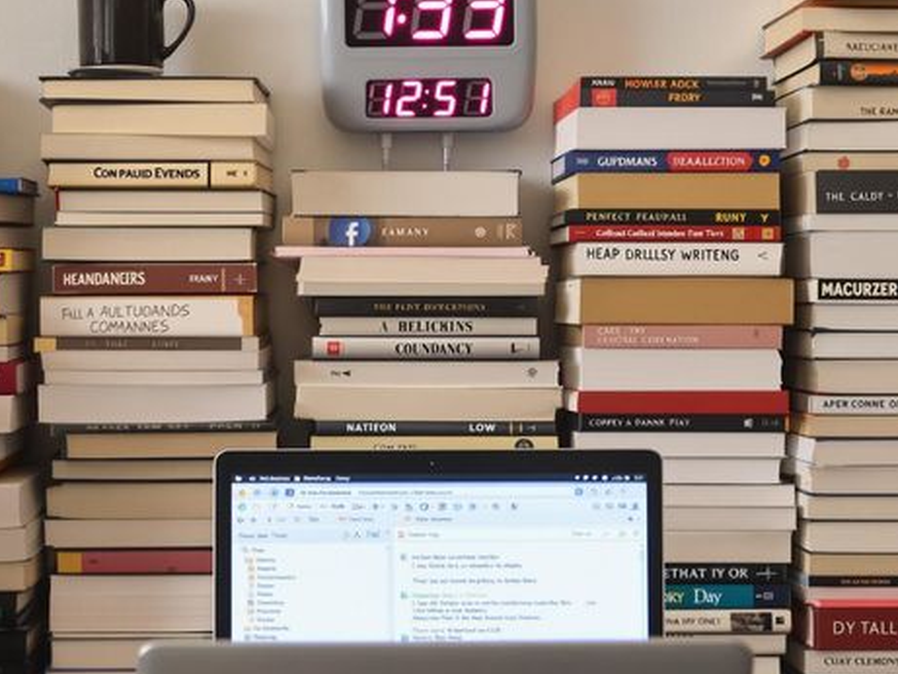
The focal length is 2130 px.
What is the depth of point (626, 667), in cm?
102.9
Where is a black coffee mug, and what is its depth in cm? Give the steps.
Pixel: (127, 20)
Edge pixels: (78, 16), (195, 24)
Apparent size = √((195 - 78)² + (24 - 16)²) = 117 px
True size ≈ 8.1 cm
Depth = focal length × true size / apparent size = 2130 × 8.1 / 117 = 147.5 cm
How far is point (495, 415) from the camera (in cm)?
147.6
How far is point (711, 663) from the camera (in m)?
1.029
